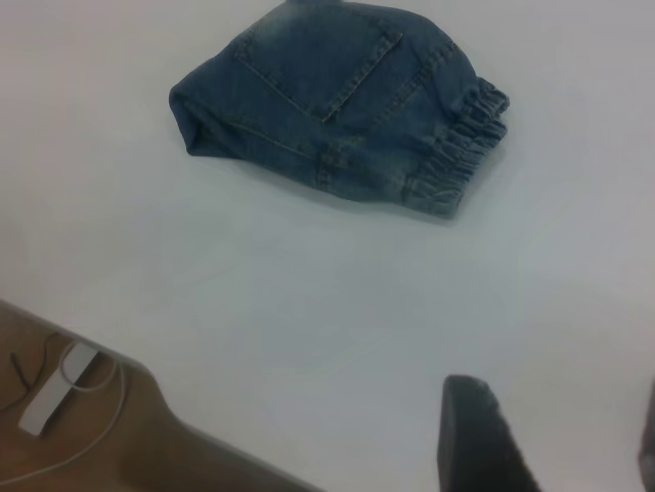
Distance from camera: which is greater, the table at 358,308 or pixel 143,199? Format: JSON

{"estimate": "pixel 143,199"}

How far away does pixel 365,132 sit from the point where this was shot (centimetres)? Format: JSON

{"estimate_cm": 51.6}

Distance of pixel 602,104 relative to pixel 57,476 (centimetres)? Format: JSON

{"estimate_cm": 123.4}

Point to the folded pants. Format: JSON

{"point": [338, 104]}

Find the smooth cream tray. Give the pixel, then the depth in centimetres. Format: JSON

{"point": null, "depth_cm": null}

